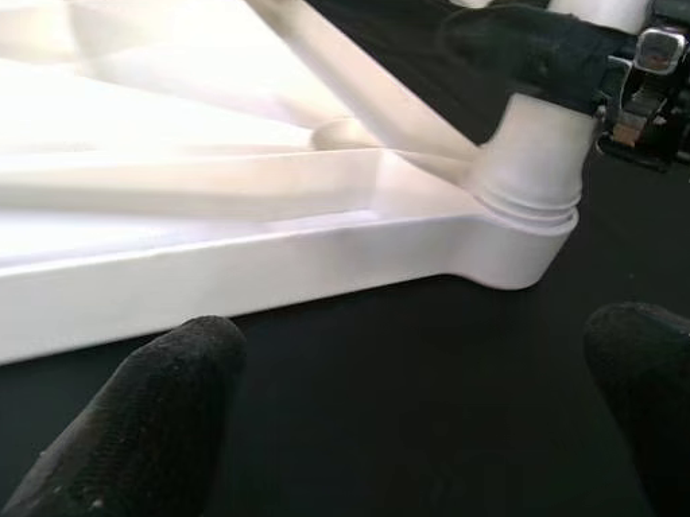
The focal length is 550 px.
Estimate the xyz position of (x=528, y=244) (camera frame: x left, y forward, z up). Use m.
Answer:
(-0.092, 0.270, 0.007)

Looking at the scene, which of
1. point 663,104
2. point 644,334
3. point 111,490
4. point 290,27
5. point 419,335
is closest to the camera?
point 111,490

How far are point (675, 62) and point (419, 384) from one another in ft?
0.50

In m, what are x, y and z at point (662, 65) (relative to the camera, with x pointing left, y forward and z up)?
(-0.099, 0.165, 0.060)

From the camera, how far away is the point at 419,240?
0.856 feet

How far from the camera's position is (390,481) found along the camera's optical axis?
0.20m

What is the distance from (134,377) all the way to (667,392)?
75 millimetres

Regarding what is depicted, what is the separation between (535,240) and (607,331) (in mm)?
182

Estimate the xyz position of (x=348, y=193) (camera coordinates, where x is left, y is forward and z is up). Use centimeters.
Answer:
(-0.2, 26.1, 3.1)

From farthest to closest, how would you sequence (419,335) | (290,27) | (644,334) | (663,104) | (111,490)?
(290,27)
(419,335)
(663,104)
(644,334)
(111,490)

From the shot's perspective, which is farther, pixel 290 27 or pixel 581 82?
pixel 290 27

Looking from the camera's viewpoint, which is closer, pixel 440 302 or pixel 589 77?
pixel 589 77

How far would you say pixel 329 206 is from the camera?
10.17 inches

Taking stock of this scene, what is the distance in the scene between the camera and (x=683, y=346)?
0.246 ft

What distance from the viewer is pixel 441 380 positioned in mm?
241

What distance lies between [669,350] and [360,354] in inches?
6.85

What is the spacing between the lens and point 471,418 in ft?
0.75

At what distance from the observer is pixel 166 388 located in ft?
0.25

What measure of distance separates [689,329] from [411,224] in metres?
0.18

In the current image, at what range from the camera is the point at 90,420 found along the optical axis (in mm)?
69

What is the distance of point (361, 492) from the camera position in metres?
0.20

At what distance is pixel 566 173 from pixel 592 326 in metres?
0.17
